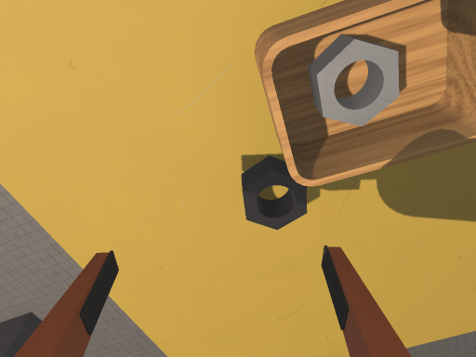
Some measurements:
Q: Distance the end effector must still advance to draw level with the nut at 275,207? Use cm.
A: 8.1cm forward.
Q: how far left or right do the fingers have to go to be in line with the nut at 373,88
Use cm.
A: Estimate: 7.8cm right.
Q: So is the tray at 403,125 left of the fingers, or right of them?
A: The answer is right.
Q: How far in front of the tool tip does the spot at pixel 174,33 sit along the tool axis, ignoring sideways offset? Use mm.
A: Roughly 89mm.
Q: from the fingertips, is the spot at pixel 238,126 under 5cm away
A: Nope
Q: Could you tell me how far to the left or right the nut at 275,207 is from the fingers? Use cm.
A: Maybe 3.2cm right.
